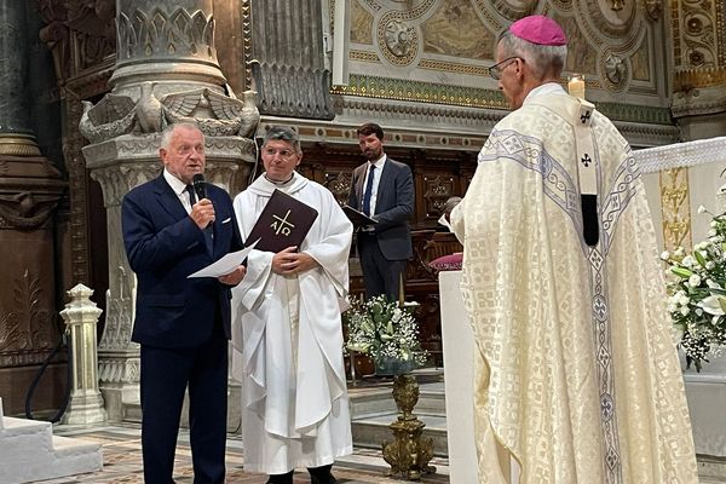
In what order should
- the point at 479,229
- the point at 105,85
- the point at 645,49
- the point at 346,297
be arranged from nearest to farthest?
the point at 479,229
the point at 346,297
the point at 105,85
the point at 645,49

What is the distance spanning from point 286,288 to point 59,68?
6725mm

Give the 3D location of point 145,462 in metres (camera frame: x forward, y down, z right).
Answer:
(4.72, 0.91, -0.90)

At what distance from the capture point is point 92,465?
20.5 feet

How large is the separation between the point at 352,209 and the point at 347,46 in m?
3.73

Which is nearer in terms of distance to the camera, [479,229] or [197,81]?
[479,229]

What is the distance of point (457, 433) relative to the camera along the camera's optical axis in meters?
4.53

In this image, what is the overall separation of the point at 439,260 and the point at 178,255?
137 cm

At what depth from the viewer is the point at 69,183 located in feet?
35.8

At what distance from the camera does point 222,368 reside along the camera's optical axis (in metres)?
4.91

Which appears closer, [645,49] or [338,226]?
[338,226]

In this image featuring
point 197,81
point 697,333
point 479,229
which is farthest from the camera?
point 197,81

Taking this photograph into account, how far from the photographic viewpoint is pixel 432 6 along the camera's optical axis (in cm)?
1178

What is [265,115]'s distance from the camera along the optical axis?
31.6 ft

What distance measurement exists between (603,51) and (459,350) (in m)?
9.53

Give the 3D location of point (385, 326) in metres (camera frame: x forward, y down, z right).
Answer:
(5.88, 0.43, 0.12)

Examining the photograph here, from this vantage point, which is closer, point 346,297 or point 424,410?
point 346,297

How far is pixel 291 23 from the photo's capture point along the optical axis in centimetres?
997

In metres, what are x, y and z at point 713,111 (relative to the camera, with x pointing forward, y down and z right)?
(13.30, -1.52, 4.08)

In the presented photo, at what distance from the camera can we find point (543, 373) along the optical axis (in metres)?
3.55

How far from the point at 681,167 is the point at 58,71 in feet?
23.5

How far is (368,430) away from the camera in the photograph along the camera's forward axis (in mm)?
6812

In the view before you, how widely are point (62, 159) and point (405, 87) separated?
11.3 feet
